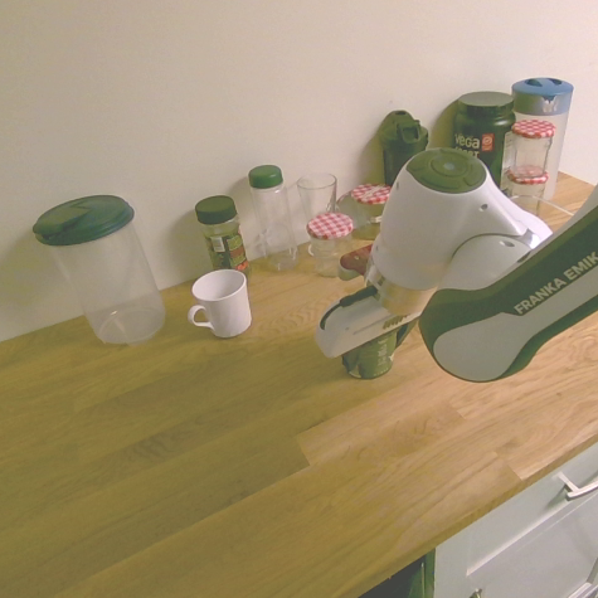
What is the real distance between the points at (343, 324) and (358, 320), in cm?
1.8
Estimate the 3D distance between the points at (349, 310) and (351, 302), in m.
0.015
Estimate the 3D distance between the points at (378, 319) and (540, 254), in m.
0.267
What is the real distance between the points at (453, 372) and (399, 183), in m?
0.179
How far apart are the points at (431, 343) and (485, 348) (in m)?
0.049
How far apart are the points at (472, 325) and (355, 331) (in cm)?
20.3
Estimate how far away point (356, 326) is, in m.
0.555
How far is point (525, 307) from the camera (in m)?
0.366
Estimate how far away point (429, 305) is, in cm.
42.4
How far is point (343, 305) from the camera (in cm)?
52.7
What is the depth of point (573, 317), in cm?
35.9
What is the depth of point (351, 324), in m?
0.542
